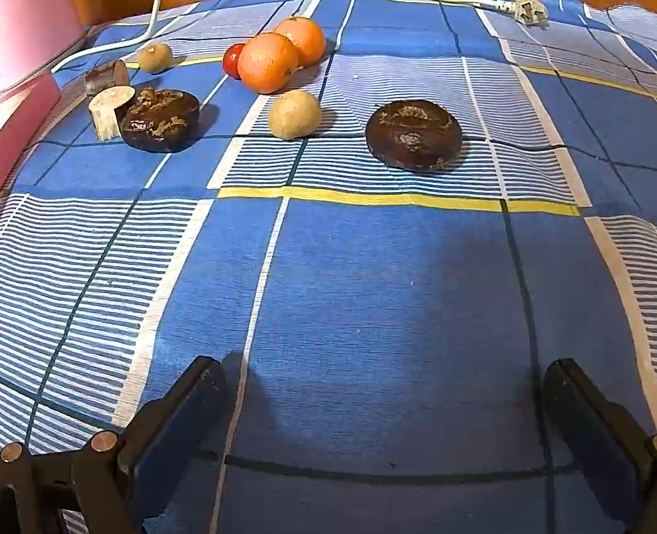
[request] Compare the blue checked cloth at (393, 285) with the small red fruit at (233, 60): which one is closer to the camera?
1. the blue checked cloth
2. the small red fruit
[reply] 1.
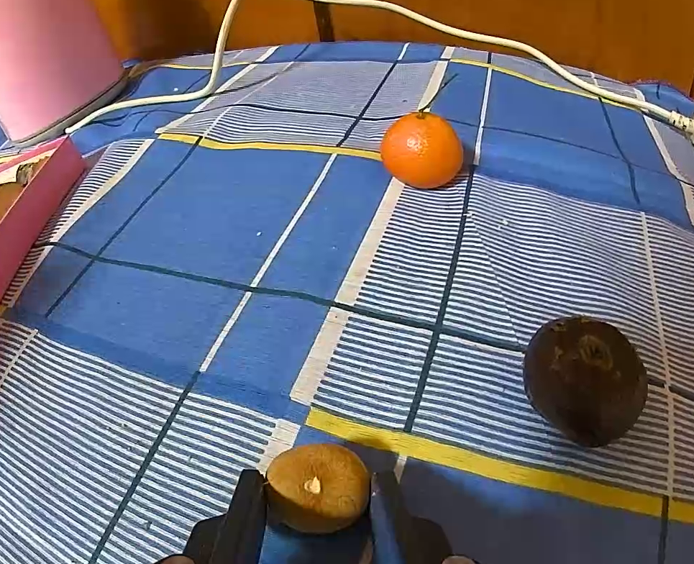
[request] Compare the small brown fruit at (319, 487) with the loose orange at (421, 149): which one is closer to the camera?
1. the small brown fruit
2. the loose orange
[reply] 1.
